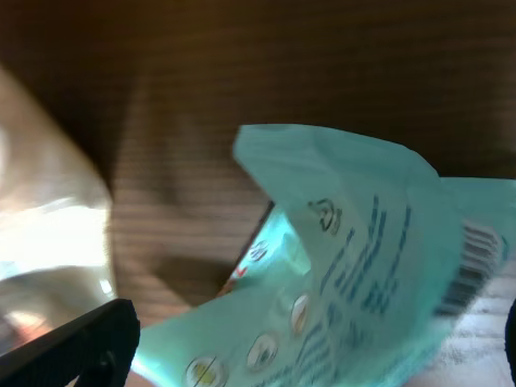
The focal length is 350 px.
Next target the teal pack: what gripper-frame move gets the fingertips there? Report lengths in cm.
right 1.8 / up 3.0 / back 0.7

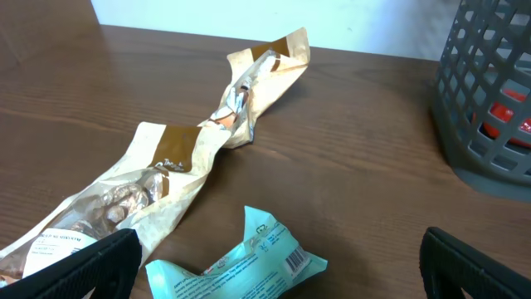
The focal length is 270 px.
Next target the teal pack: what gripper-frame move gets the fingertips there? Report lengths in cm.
right 0.2 / down 8.3 / forward 6.4

